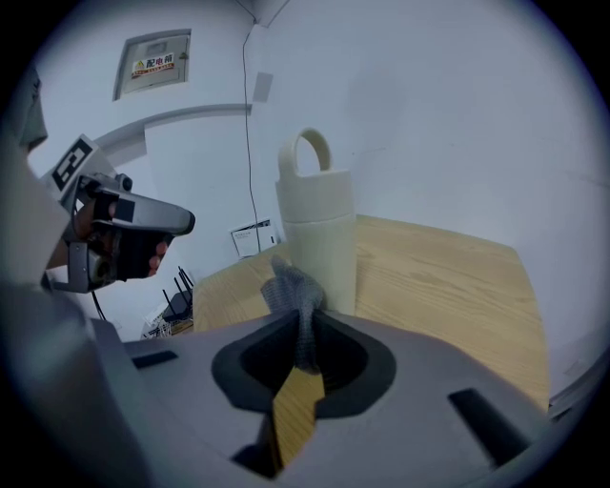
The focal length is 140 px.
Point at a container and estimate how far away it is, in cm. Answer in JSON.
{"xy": [316, 239], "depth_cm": 9.6}
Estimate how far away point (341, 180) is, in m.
0.083
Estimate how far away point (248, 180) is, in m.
0.886
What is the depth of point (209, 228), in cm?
80.6
